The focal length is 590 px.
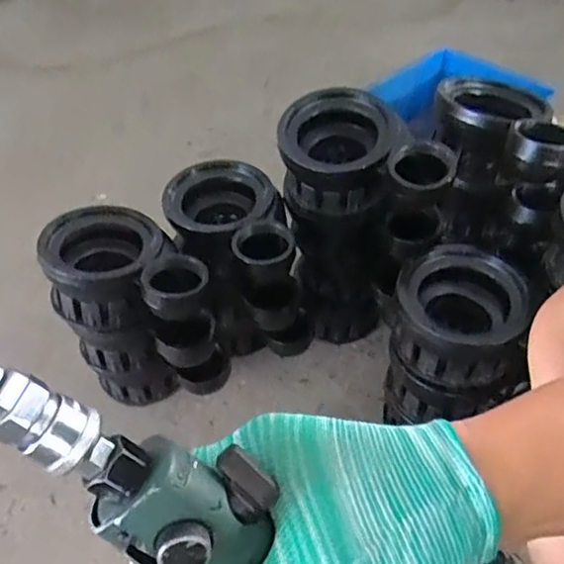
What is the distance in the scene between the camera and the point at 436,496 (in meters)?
0.22

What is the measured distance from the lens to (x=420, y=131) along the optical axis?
118.1 centimetres

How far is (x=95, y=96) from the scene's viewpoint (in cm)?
191.4

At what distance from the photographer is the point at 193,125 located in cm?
125.0

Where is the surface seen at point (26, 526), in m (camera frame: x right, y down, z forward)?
(-0.323, 0.309, 0.745)

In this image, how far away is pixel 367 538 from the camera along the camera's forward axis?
8.34 inches

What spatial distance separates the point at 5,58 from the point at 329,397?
5.206ft

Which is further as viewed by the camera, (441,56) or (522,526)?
(441,56)

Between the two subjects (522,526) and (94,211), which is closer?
(522,526)

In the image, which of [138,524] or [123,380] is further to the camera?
[123,380]

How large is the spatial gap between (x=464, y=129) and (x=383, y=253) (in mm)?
181

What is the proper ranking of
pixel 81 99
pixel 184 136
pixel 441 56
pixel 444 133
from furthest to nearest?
pixel 81 99
pixel 184 136
pixel 441 56
pixel 444 133

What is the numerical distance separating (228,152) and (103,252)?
1.676 feet

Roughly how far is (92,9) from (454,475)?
1835mm

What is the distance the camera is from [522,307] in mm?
613

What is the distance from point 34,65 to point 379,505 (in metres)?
1.98

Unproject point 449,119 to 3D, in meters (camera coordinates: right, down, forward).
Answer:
(0.205, -0.199, 0.720)

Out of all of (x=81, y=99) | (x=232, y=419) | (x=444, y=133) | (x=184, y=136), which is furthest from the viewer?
(x=81, y=99)

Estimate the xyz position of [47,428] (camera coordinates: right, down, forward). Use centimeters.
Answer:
(-7.5, 4.7, 19.0)

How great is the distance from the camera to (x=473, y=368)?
0.62 m

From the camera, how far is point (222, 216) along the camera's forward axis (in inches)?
32.58

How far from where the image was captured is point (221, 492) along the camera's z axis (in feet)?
0.72

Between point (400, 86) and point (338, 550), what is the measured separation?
3.711ft
